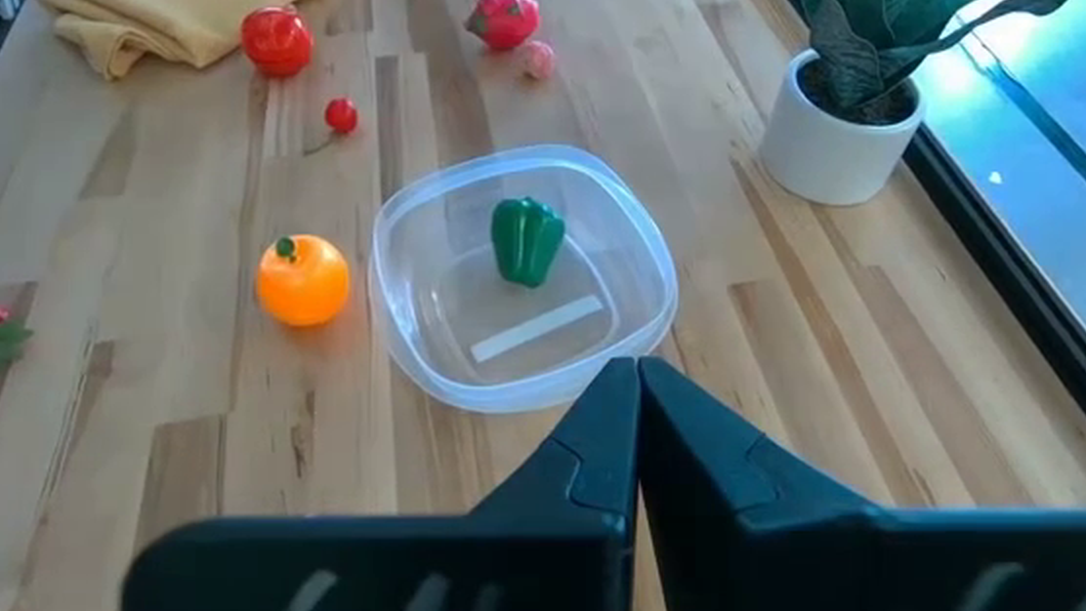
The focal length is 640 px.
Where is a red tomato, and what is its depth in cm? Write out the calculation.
Location: (278, 40)
Endpoints: (250, 59), (303, 23)
Apparent size = √((303 - 250)² + (59 - 23)²) = 64 px
True size ≈ 5.3 cm
Depth = focal length · true size / apparent size = 640 · 5.3 / 64 = 53.0 cm
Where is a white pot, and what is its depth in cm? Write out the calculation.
Location: (833, 157)
Endpoints: (774, 111), (899, 155)
Apparent size = √((899 - 774)² + (155 - 111)²) = 133 px
True size ≈ 9.5 cm
Depth = focal length · true size / apparent size = 640 · 9.5 / 133 = 45.7 cm
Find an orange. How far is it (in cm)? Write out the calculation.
Location: (303, 266)
Endpoints: (302, 235), (302, 325)
Apparent size = 325 - 235 = 90 px
True size ≈ 5.4 cm
Depth = focal length · true size / apparent size = 640 · 5.4 / 90 = 38.4 cm
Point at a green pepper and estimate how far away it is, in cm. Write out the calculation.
Location: (528, 227)
Endpoints: (504, 279), (538, 202)
Apparent size = √((538 - 504)² + (279 - 202)²) = 84 px
True size ≈ 5.5 cm
Depth = focal length · true size / apparent size = 640 · 5.5 / 84 = 41.9 cm
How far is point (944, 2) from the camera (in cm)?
38.6
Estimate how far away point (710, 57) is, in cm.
57.6
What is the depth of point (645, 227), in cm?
44.7
